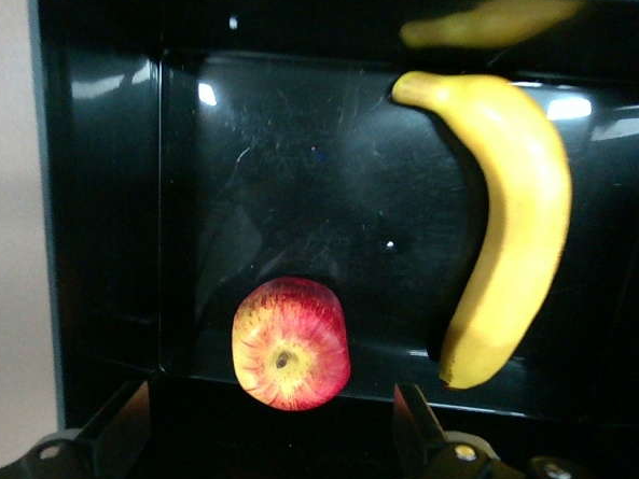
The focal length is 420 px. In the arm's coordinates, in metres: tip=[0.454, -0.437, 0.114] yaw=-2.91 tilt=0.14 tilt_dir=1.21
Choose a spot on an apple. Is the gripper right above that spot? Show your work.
Apple: at (290, 353)
Where the gripper would land: (285, 348)
Error right in the picture ~ 0.003 m
Error up in the picture ~ -0.004 m
Picture right, in the arm's axes = (cos(yaw), sin(yaw)) = (cos(-2.91), sin(-2.91)) = (-0.973, -0.230)
Picture up, in the arm's axes = (-sin(yaw), cos(yaw)) = (0.230, -0.973)
Move = error right * picture right + error up * picture up = 0.003 * (-0.973, -0.230) + (-0.004) * (0.230, -0.973) = (-0.004, 0.003) m
Goal = tip + move = (0.454, -0.437) + (-0.004, 0.003) = (0.450, -0.434) m
Length of the move = sqrt((-0.004)**2 + 0.003**2) = 0.005 m
Lined up (within 0.02 m)? 0.005 < 0.02, so yes
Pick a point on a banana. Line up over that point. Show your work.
Banana: at (517, 149)
Where the gripper would land: (285, 348)
Error right in the picture ~ 0.119 m
Error up in the picture ~ 0.097 m
Picture right, in the arm's axes = (cos(yaw), sin(yaw)) = (cos(-2.91), sin(-2.91)) = (-0.973, -0.230)
Picture up, in the arm's axes = (-sin(yaw), cos(yaw)) = (0.230, -0.973)
Move = error right * picture right + error up * picture up = 0.119 * (-0.973, -0.230) + 0.097 * (0.230, -0.973) = (-0.093, -0.122) m
Goal = tip + move = (0.454, -0.437) + (-0.093, -0.122) = (0.361, -0.559) m
Length of the move = sqrt((-0.093)**2 + (-0.122)**2) = 0.153 m
Lined up before the move (within 0.02 m)? 0.153 >= 0.02, so no
